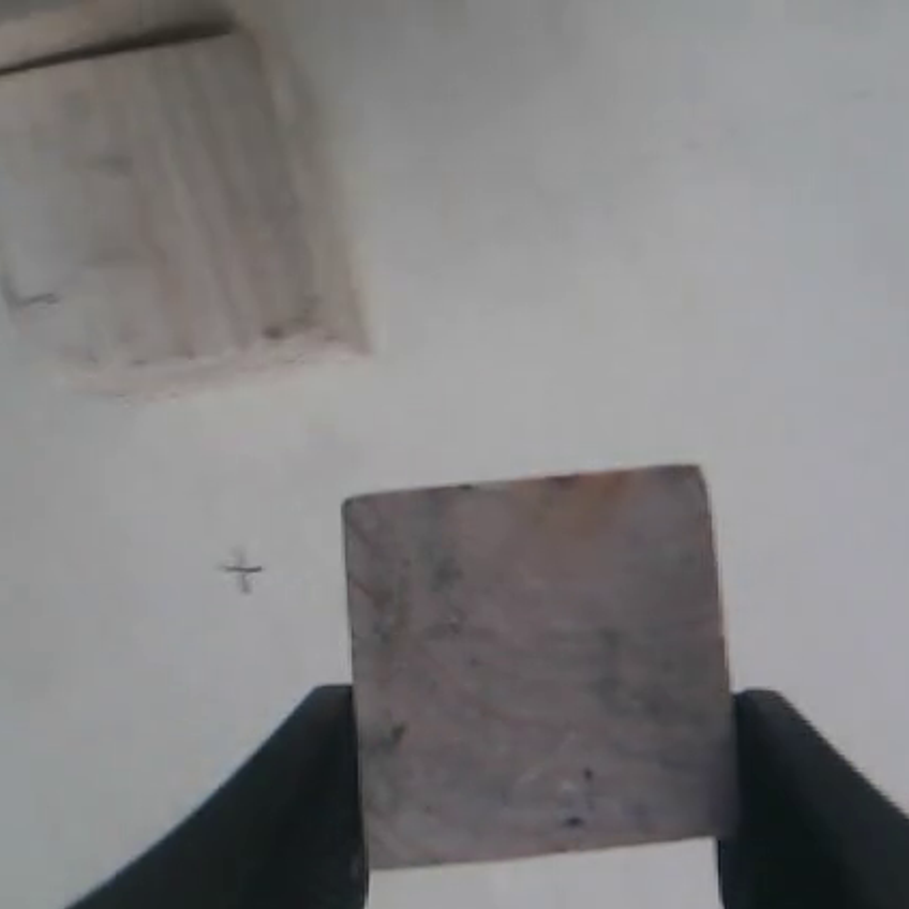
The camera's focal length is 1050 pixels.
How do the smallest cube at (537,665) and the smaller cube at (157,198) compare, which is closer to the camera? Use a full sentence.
Of the smallest cube at (537,665) and the smaller cube at (157,198), the shallower in depth is the smallest cube.
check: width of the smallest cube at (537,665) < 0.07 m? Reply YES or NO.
YES
